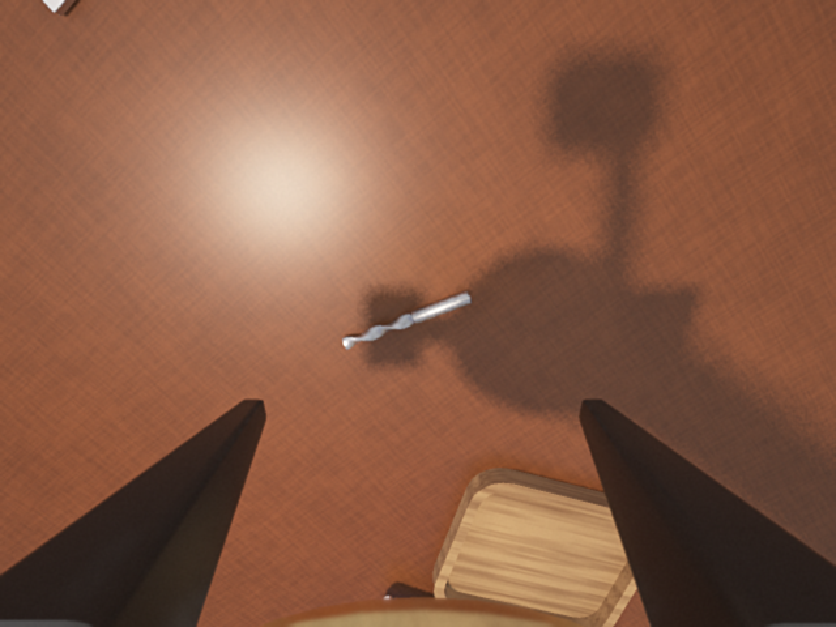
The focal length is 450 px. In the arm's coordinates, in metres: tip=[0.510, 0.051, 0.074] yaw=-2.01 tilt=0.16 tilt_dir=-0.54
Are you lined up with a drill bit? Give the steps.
Drill bit: pixel (412, 318)
Spot straight below the gripper: (419, 315)
Offset right in the image ≈ -0.004 m
Offset up in the image ≈ -0.002 m
Image right, in the arm's axes = (cos(yaw), sin(yaw)) = (cos(-2.01), sin(-2.01)) = (-0.425, -0.905)
Image up, in the arm's axes = (-sin(yaw), cos(yaw)) = (0.905, -0.425)
Move = offset right × image right + offset up × image up = -0.004 × (-0.425, -0.905) + (-0.002) × (0.905, -0.425) = (0.000, 0.004) m
Goal = tip + move = (0.510, 0.051) + (0.000, 0.004) = (0.510, 0.055) m
Length of the move = √(0.000² + 0.004²) = 0.004 m
Lined up (within 0.02 m)? 0.004 < 0.02, so yes
